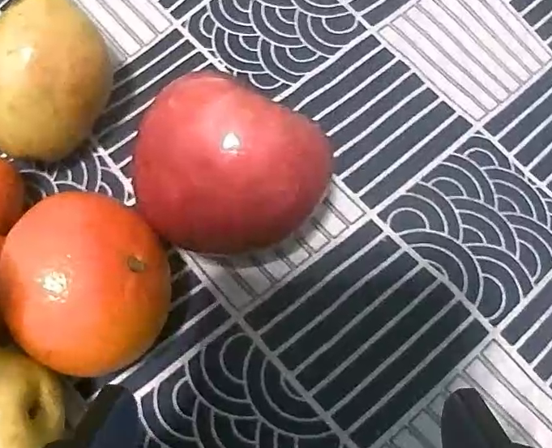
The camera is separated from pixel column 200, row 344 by 19.6 cm.
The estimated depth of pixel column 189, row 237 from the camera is 17.4 cm.
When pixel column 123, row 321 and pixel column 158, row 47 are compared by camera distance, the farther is pixel column 158, row 47.
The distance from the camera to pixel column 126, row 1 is 25.9 cm.
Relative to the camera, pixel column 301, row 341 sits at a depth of 19.4 cm.
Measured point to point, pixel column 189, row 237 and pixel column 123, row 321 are 3.7 cm apart.
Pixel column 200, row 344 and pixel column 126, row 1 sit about 19.6 cm from each other.
